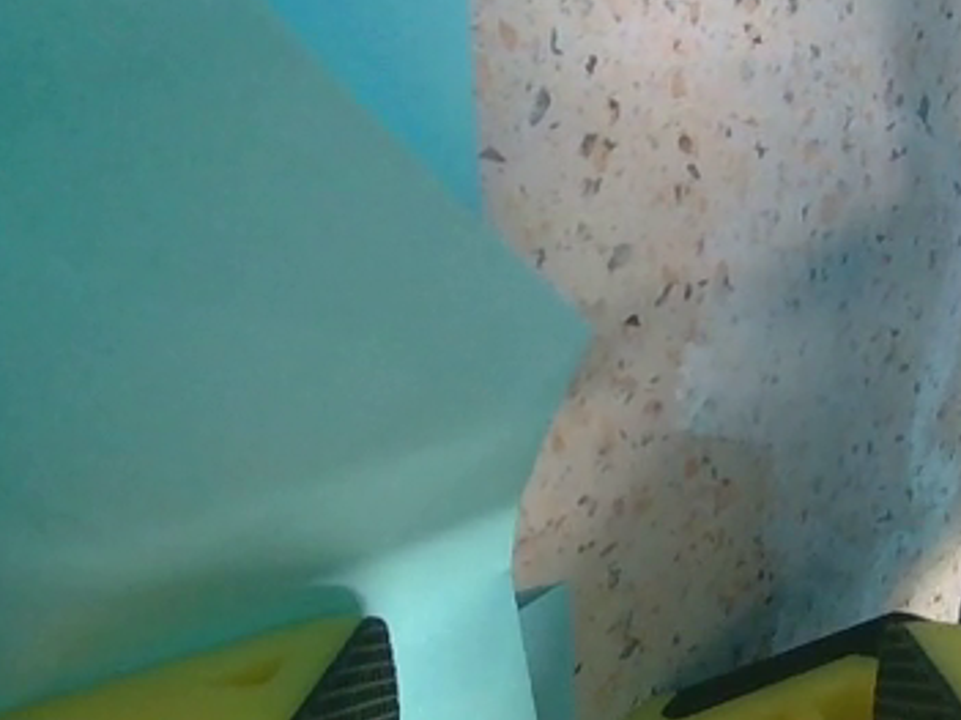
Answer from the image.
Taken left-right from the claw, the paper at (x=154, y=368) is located 3.3 cm left.
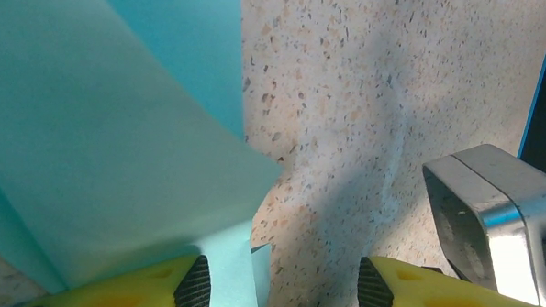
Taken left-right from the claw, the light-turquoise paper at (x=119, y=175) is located 3.3 cm left.
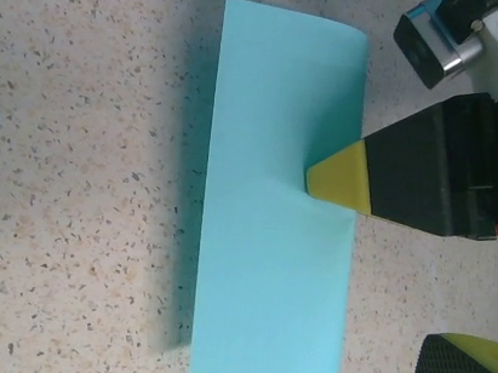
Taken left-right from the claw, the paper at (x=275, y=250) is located 4.3 cm right.
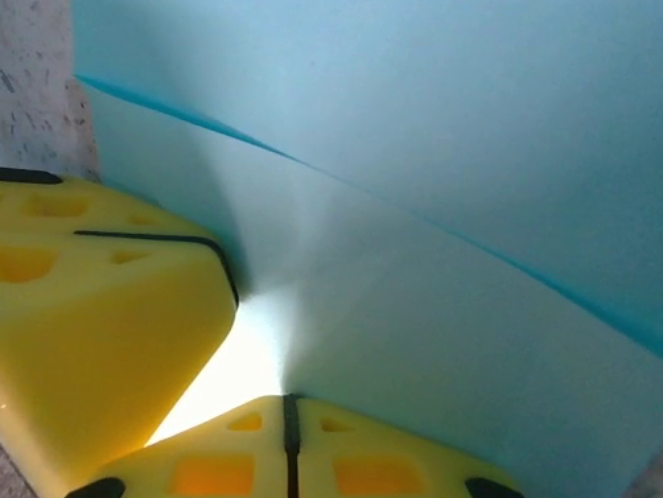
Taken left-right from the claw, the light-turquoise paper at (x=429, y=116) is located 1.4 cm right.
